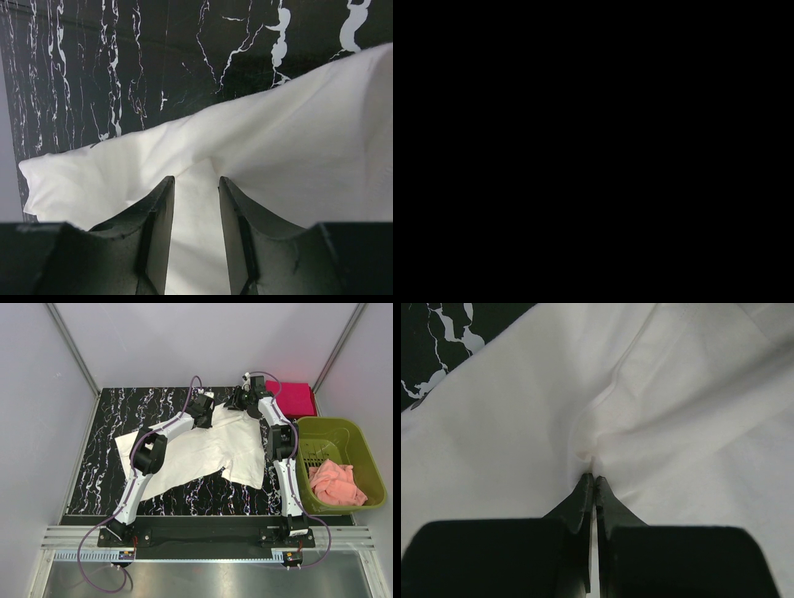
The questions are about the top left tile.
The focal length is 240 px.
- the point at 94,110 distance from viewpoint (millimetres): 284
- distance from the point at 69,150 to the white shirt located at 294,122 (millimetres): 309
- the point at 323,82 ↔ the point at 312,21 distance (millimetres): 34
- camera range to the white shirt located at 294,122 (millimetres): 112
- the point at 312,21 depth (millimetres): 115
